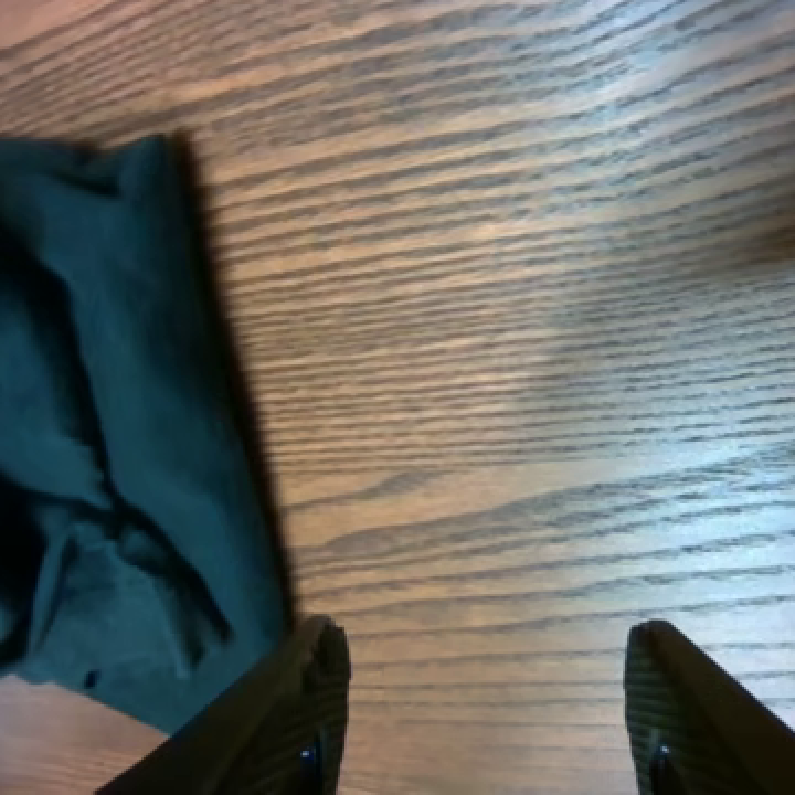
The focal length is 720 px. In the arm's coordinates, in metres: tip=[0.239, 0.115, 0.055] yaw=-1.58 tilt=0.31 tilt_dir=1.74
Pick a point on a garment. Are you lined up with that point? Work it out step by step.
Garment: at (27, 533)
Going straight down, the gripper lands at: (579, 423)
Error right in the image ≈ -0.151 m
Error up in the image ≈ -0.053 m
Image right, in the arm's axes = (cos(yaw), sin(yaw)) = (cos(-1.58), sin(-1.58)) = (-0.009, -1.000)
Image up, in the arm's axes = (-sin(yaw), cos(yaw)) = (1.000, -0.009)
Move = error right × image right + error up × image up = -0.151 × (-0.009, -1.000) + (-0.053) × (1.000, -0.009) = (-0.052, 0.151) m
New position = tip + move = (0.239, 0.115) + (-0.052, 0.151) = (0.187, 0.266) m
Distance to move = √((-0.052)² + 0.151²) = 0.160 m
Lined up (within 0.02 m)? 0.160 ≥ 0.02, so no
